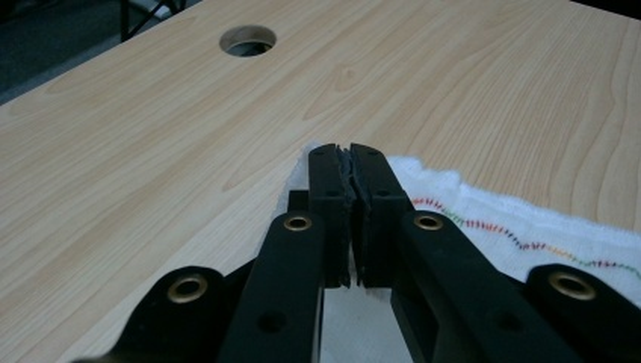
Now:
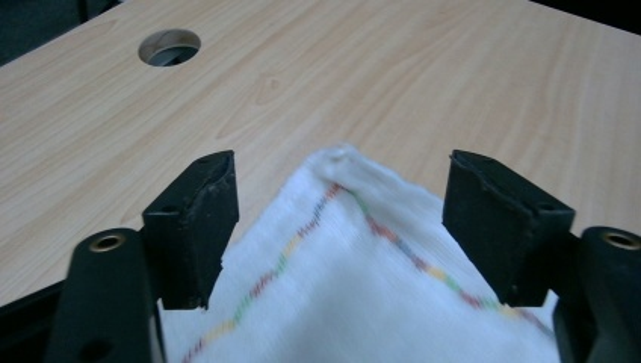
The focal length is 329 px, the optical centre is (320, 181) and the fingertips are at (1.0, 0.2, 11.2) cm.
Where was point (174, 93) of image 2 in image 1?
[258, 79]
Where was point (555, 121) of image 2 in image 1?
[625, 111]
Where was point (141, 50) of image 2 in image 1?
[221, 43]
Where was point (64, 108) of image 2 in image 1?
[158, 90]
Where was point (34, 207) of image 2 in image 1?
[142, 175]
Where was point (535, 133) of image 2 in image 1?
[607, 122]
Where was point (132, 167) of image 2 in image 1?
[227, 142]
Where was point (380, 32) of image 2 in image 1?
[443, 30]
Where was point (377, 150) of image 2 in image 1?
[455, 133]
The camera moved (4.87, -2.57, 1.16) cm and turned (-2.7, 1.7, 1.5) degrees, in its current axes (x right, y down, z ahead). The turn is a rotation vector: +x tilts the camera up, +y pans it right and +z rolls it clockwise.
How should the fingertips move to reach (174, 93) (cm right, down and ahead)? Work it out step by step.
Same point in image 1: (258, 79)
Lens distortion: small
With the camera's turn undone = (258, 79) rotated by (2.7, -1.7, -1.5) degrees = (244, 63)
Parallax in x = 244 - 174 = 70 px
Pixels from centre = 244 - 320 = -76 px
Depth = (focal length * move right - pixels from centre * move ahead) / parallax = (329 * 4.87 - (-76) * 1.16) / 70 = (1602.23 - (-88.16)) / 70 = 1690.39 / 70 = 24.1 cm
Right of the camera: about -10.8 cm
Down from the camera: about -6.6 cm
From the fingertips = (right, down, depth) - fingertips = (-10.8, -6.6, 24.1) - (1.0, 0.2, 11.2) = (-11.8, -6.8, 12.9) cm
If I closed now, would that point be between the fingertips? no
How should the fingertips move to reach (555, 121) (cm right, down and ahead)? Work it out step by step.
Same point in image 1: (625, 111)
Lens distortion: small
With the camera's turn undone = (625, 111) rotated by (2.7, -1.7, -1.5) degrees = (609, 89)
Parallax in x = 609 - 555 = 54 px
Pixels from centre = 609 - 320 = 289 px
Depth = (focal length * move right - pixels from centre * move ahead) / parallax = (329 * 4.87 - 289 * 1.16) / 54 = (1602.23 - 335.24) / 54 = 1266.99 / 54 = 23.5 cm
Right of the camera: about 16.9 cm
Down from the camera: about -4.3 cm
From the fingertips = (right, down, depth) - fingertips = (16.9, -4.3, 23.5) - (1.0, 0.2, 11.2) = (15.9, -4.5, 12.3) cm
If I closed now, would that point be between the fingertips? no
